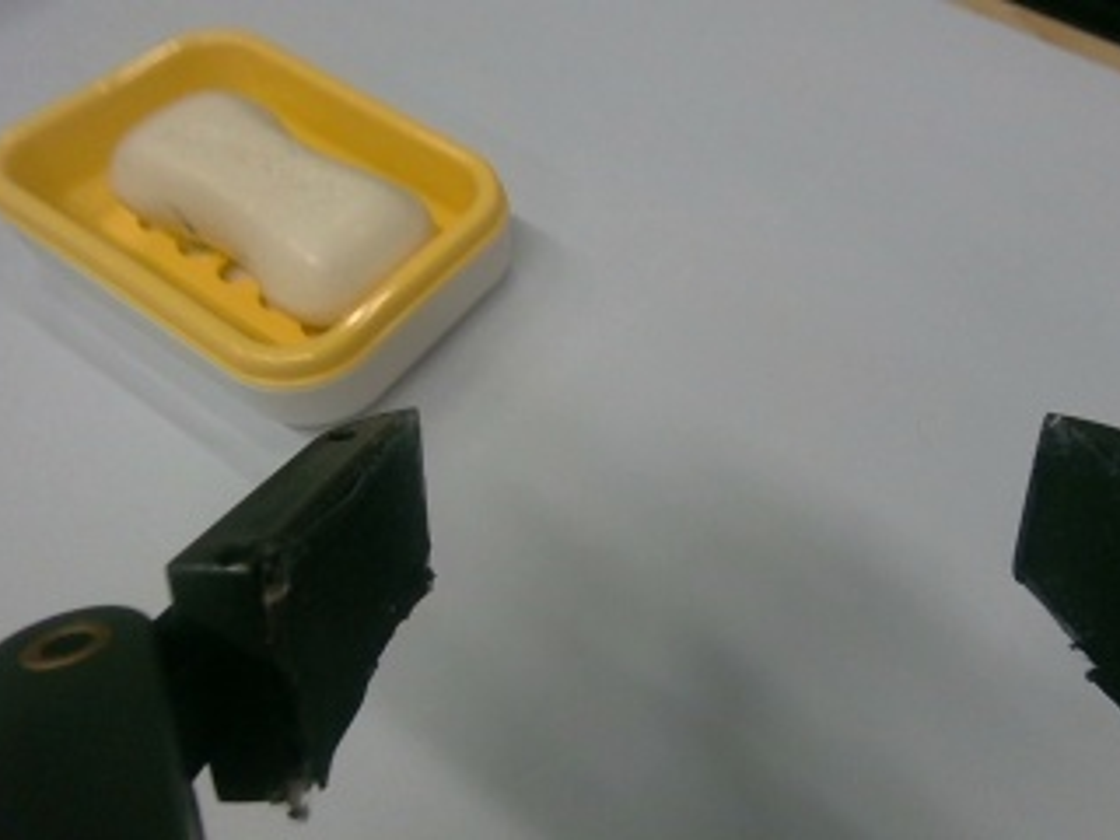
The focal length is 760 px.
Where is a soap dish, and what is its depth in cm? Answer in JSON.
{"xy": [309, 372], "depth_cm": 18.7}
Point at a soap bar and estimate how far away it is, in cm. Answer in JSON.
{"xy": [222, 180], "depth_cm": 20.4}
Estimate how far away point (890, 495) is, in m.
0.220
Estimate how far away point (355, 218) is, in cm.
20.1
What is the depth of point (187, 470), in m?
0.203
